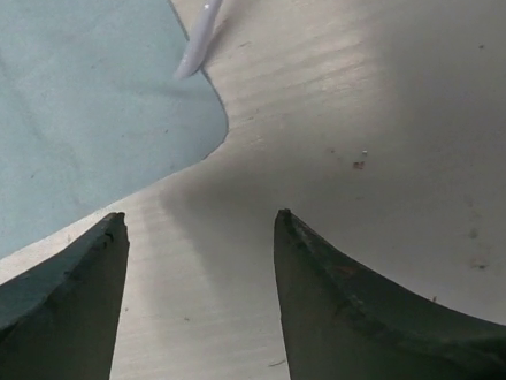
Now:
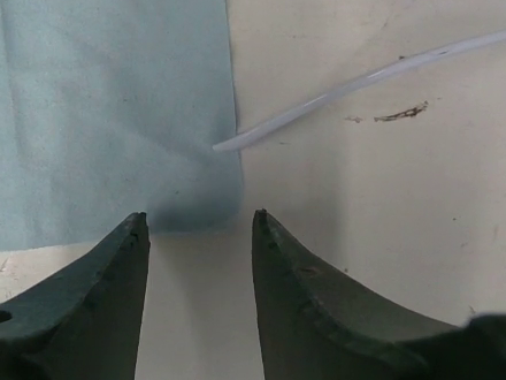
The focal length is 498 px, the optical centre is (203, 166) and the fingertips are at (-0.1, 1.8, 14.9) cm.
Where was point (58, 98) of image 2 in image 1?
[49, 88]
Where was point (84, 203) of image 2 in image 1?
[100, 168]
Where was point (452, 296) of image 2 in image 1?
out of view
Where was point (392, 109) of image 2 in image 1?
out of view
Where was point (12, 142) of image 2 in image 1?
[34, 138]
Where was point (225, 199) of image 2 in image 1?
[212, 123]
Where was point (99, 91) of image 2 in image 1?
[73, 68]
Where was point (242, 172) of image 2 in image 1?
[216, 90]
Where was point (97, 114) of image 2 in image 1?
[79, 88]
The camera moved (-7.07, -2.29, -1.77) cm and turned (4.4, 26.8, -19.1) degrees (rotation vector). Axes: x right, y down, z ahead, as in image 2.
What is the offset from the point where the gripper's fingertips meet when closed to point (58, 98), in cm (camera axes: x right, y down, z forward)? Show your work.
Match in image 1: (49, 88)
Lens distortion: small
Corrected for the turn = (49, 88) rotated by (-4.4, -26.8, 19.1) degrees = (-223, 4)
Disparity in x = -223 − 58 = -281 px
Pixels from centre = -223 − 203 = -426 px
Depth = (focal length × move right − pixels from centre × move ahead) / disparity = (498 × (-7.07) − (-426) × (-1.77)) / (-281) = (-3520.86 − 754.02) / (-281) = -4274.88 / (-281) = 15.2 cm
Right of the camera = (x − centre x) × depth / focal length = (58 − 203) × 15.2 / 498 = -4.4 cm
Down from the camera = (y − centre y) × depth / focal length = (98 − 166) × 15.2 / 498 = -2.1 cm
Offset = (right, down, depth) − fingertips = (-4.4, -2.1, 15.2) − (-0.1, 1.8, 14.9) = (-4.3, -3.9, 0.3) cm
Between the fingers? no
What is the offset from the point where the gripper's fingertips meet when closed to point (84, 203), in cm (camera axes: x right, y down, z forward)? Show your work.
Match in image 1: (100, 168)
Lens distortion: small
Corrected for the turn = (100, 168) rotated by (-4.4, -26.8, 19.1) degrees = (-188, 124)
Disparity in x = -188 − 84 = -272 px
Pixels from centre = -188 − 203 = -391 px
Depth = (focal length × move right − pixels from centre × move ahead) / disparity = (498 × (-7.07) − (-391) × (-1.77)) / (-272) = (-3520.86 − 692.07) / (-272) = -4212.93 / (-272) = 15.5 cm
Right of the camera = (x − centre x) × depth / focal length = (84 − 203) × 15.5 / 498 = -3.7 cm
Down from the camera = (y − centre y) × depth / focal length = (203 − 166) × 15.5 / 498 = 1.2 cm
Offset = (right, down, depth) − fingertips = (-3.7, 1.2, 15.5) − (-0.1, 1.8, 14.9) = (-3.6, -0.6, 0.6) cm
Between the fingers? maybe
